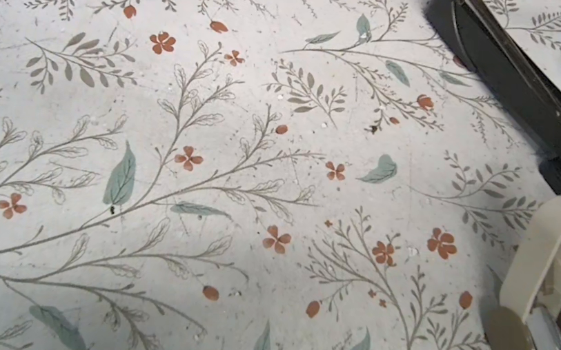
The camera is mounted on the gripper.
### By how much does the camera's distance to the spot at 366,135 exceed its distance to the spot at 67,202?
0.064 metres

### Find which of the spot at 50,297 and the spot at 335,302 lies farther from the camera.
The spot at 335,302

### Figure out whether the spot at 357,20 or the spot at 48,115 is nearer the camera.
The spot at 48,115

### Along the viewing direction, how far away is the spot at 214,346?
0.210 metres

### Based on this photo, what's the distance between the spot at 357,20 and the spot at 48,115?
0.216 metres

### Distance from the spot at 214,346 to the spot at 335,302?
0.062 metres

